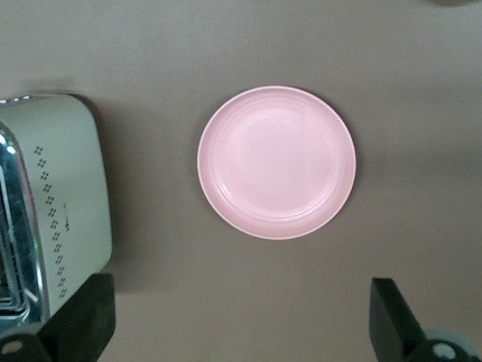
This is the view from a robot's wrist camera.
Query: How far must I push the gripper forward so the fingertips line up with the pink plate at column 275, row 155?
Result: 40.1 centimetres.
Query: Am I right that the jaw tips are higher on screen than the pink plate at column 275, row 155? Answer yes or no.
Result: No.
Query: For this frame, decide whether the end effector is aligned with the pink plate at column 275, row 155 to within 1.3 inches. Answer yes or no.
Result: Yes.
